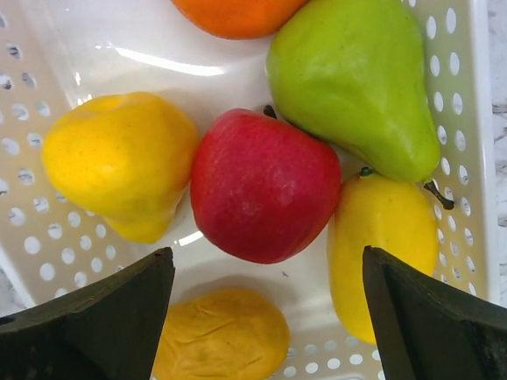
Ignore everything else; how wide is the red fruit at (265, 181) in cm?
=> About 6.9 cm.
